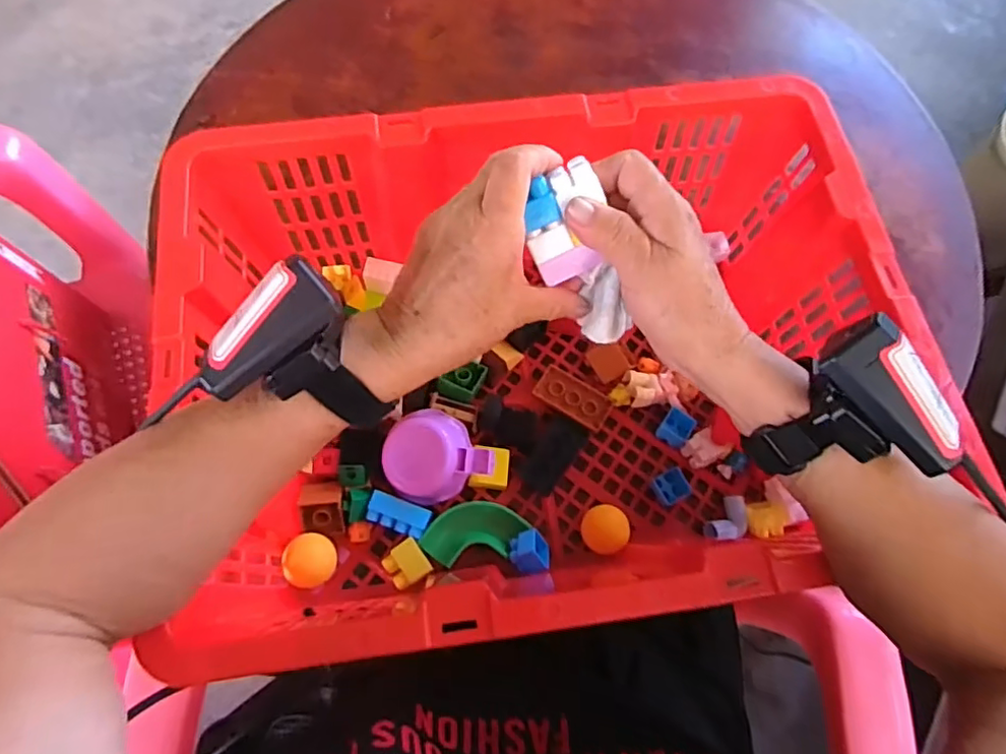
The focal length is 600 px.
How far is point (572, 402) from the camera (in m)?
0.509
